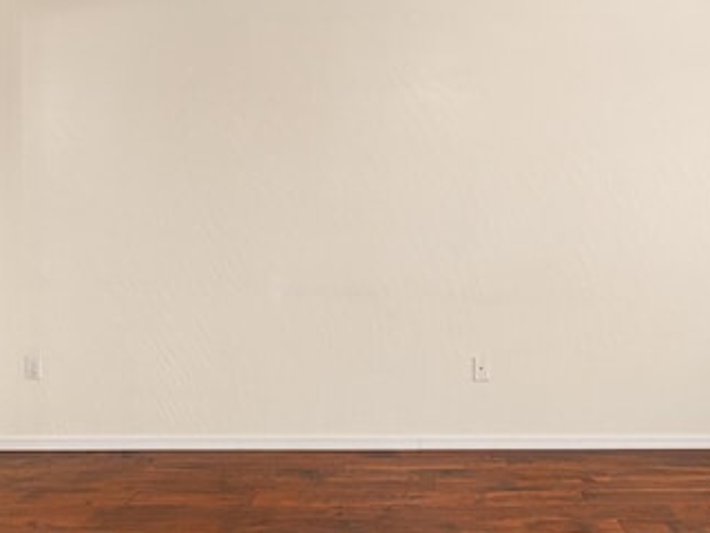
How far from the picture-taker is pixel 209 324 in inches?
161

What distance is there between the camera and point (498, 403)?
161 inches

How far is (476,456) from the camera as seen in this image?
3.98 meters

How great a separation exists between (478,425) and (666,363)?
971mm

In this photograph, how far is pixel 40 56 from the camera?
3.97 metres

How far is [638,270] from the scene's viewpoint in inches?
159

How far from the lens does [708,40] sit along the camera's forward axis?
3.93 meters

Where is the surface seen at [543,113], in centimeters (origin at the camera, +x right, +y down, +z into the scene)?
(93, -75, 399)

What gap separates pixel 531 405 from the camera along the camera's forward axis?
409cm

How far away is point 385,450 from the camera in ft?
13.4

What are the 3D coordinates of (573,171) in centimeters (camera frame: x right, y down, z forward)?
(108, -47, 401)

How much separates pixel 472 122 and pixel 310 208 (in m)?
0.90

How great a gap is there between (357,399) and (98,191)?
1.62 meters

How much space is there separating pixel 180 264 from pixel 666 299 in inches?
94.1

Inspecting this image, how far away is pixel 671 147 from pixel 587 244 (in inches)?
24.8

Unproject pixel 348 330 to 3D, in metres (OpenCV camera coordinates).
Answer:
(-0.03, 0.31, 4.09)

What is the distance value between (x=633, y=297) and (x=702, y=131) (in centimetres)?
88

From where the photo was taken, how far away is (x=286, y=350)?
4086mm
